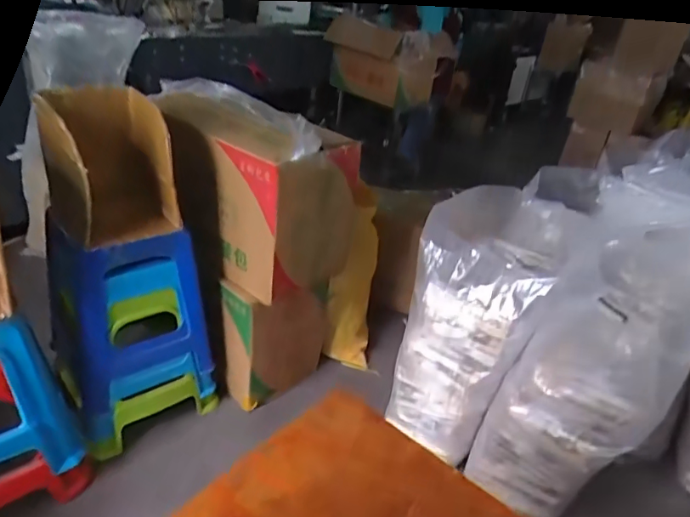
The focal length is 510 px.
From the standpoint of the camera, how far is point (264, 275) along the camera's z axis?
1306 millimetres

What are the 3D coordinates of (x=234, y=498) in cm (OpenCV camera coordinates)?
(-13.0, 28.4, 60.5)

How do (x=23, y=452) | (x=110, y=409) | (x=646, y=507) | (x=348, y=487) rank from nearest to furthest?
(x=348, y=487) < (x=23, y=452) < (x=110, y=409) < (x=646, y=507)

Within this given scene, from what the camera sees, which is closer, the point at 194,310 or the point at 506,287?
the point at 506,287

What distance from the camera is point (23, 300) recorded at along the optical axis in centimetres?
208.1

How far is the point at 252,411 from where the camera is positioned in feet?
5.218

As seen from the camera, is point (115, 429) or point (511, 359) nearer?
point (511, 359)

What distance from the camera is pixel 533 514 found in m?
1.264

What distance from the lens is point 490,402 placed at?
1.285m

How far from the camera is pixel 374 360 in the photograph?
182.2cm

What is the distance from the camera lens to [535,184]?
1646 millimetres

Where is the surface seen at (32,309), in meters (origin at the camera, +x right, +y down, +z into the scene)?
(-1.266, 0.208, 2.077)

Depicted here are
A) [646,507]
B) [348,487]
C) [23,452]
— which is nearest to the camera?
[348,487]

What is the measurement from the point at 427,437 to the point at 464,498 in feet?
2.606

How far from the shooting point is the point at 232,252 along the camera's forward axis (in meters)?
1.322

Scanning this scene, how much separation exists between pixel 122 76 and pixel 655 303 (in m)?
1.793

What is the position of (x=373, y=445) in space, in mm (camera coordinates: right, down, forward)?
(38, 251, 690)

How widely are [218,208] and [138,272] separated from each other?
24.4 cm

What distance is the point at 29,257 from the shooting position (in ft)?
6.642

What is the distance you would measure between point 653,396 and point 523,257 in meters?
0.545

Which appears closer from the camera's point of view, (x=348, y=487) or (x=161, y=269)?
(x=348, y=487)

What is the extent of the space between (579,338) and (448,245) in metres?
0.382

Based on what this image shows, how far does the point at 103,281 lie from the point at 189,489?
70.3 centimetres
